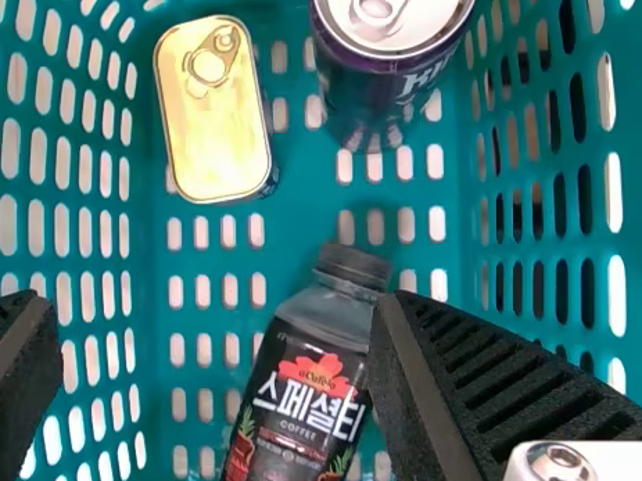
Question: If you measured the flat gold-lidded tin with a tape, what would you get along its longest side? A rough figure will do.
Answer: 0.10 m

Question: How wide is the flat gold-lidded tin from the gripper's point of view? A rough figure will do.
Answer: 0.06 m

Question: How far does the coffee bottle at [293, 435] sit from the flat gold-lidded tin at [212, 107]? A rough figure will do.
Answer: 0.18 m

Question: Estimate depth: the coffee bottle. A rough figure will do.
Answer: 0.27 m

